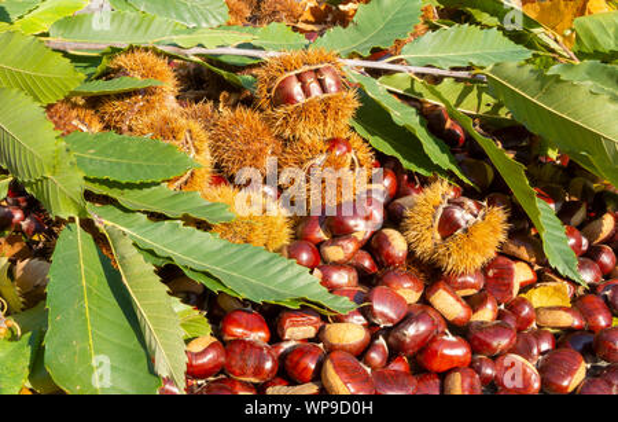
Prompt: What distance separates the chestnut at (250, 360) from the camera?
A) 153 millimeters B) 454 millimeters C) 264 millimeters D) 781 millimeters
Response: B

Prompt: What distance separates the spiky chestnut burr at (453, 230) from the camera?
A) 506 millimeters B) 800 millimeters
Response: A

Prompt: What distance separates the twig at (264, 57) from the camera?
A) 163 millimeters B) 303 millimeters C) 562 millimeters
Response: C

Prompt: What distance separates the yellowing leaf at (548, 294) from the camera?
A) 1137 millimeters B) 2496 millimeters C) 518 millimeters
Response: C

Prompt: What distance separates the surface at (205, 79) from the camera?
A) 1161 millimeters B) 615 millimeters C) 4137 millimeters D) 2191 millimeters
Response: B

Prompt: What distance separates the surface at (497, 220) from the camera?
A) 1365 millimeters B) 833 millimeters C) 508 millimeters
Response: C

